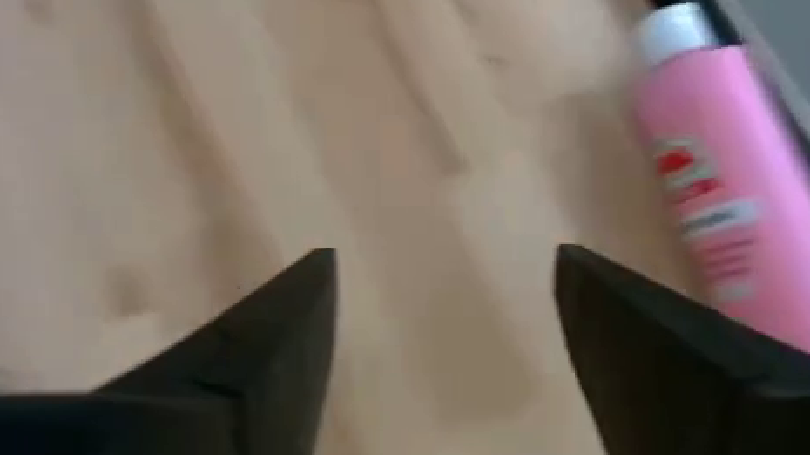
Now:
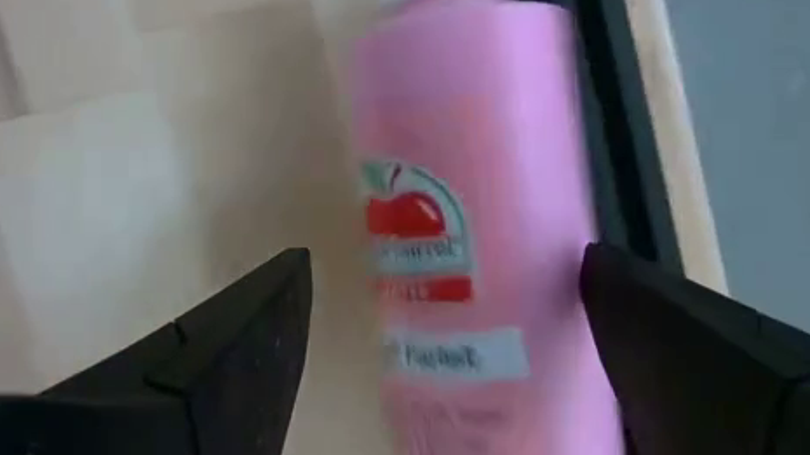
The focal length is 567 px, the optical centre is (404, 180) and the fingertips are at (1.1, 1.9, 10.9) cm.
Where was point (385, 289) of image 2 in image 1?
[671, 201]
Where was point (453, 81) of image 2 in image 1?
[702, 86]
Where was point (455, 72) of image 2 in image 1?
[702, 82]
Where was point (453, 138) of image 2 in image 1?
[706, 112]
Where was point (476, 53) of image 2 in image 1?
[710, 72]
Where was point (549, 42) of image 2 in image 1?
[742, 61]
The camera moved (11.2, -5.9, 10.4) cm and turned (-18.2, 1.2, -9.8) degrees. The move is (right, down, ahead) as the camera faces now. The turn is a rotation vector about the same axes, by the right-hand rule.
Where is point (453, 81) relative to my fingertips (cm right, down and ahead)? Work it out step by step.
Same point in image 1: (702, 86)
Lens distortion: small
Without the rotation = (702, 86) rotated by (18.2, -1.2, 9.8) degrees = (743, -54)
Shift in x = 743 - 453 = 290 px
Pixels from centre = 743 - 404 = 339 px
Depth = (focal length · move right - pixels from centre · move ahead) / shift = (567 · 11.2 - 339 · 10.4) / 290 = (6350.4 - 3525.6) / 290 = 2824.8 / 290 = 9.7 cm
Right of the camera = (x - centre x) · depth / focal length = (453 - 404) · 9.7 / 567 = 0.8 cm
Down from the camera = (y - centre y) · depth / focal length = (81 - 180) · 9.7 / 567 = -1.7 cm
Offset = (right, down, depth) - fingertips = (0.8, -1.7, 9.7) - (1.1, 1.9, 10.9) = (-0.3, -3.6, -1.2) cm
Between the fingers? no
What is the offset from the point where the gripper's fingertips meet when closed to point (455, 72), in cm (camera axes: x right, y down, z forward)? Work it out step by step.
Same point in image 1: (702, 82)
Lens distortion: small
Without the rotation = (702, 82) rotated by (18.2, -1.2, 9.8) degrees = (745, -59)
Shift in x = 745 - 455 = 290 px
Pixels from centre = 745 - 404 = 341 px
Depth = (focal length · move right - pixels from centre · move ahead) / shift = (567 · 11.2 - 341 · 10.4) / 290 = (6350.4 - 3546.4) / 290 = 2804 / 290 = 9.7 cm
Right of the camera = (x - centre x) · depth / focal length = (455 - 404) · 9.7 / 567 = 0.9 cm
Down from the camera = (y - centre y) · depth / focal length = (72 - 180) · 9.7 / 567 = -1.8 cm
Offset = (right, down, depth) - fingertips = (0.9, -1.8, 9.7) - (1.1, 1.9, 10.9) = (-0.2, -3.7, -1.2) cm
Between the fingers? no
